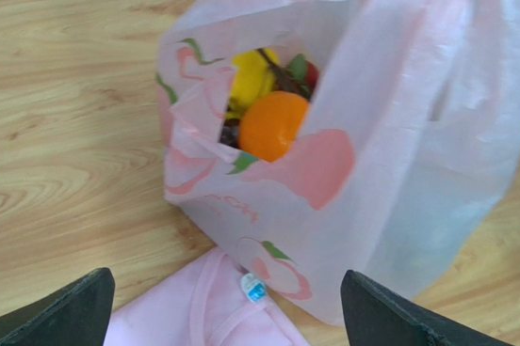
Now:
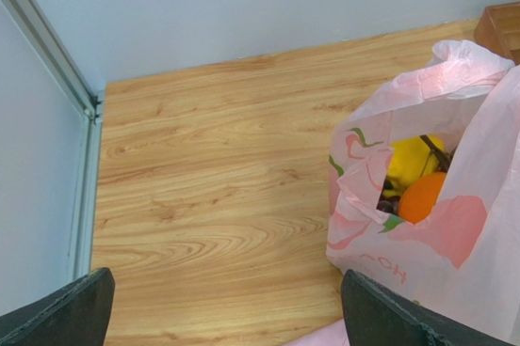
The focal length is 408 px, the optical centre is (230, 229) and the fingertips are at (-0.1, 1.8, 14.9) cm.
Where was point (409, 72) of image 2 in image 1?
out of view
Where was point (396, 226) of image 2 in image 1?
[248, 165]
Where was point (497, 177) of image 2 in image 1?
[370, 107]
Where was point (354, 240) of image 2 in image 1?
[199, 182]
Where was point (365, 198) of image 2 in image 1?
[206, 129]
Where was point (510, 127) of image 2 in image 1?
[393, 43]
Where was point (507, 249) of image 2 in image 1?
[375, 191]
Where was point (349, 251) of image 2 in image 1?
[193, 194]
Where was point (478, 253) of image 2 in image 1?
[343, 196]
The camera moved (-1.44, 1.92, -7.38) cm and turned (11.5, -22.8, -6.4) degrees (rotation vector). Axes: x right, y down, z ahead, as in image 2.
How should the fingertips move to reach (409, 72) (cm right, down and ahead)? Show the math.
In image 1: out of view, so can't triangulate
Estimated depth: about 21.6 cm
Right of the camera: about 9.6 cm
Down from the camera: about -8.4 cm
From the fingertips = (right, down, depth) - fingertips = (9.6, -8.4, 21.6) - (-0.1, 1.8, 14.9) = (9.7, -10.2, 6.7) cm
If I closed now, would that point be between the fingertips? no
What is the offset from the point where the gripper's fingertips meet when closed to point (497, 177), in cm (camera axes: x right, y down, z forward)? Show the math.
In image 1: (370, 107)
Lens distortion: small
Corrected for the turn = (370, 107) rotated by (-11.5, 22.8, 6.4) degrees = (595, 203)
Parallax in x = 595 - 497 = 98 px
Pixels from centre = 595 - 230 = 365 px
Depth = (focal length * move right - pixels from centre * move ahead) / parallax = (408 * (-1.44) - 365 * (-7.38)) / 98 = (-587.52 - (-2693.7)) / 98 = 2106.18 / 98 = 21.5 cm
Right of the camera: about 14.3 cm
Down from the camera: about -2.8 cm
From the fingertips = (right, down, depth) - fingertips = (14.3, -2.8, 21.5) - (-0.1, 1.8, 14.9) = (14.4, -4.6, 6.6) cm
If I closed now, would that point be between the fingertips? no
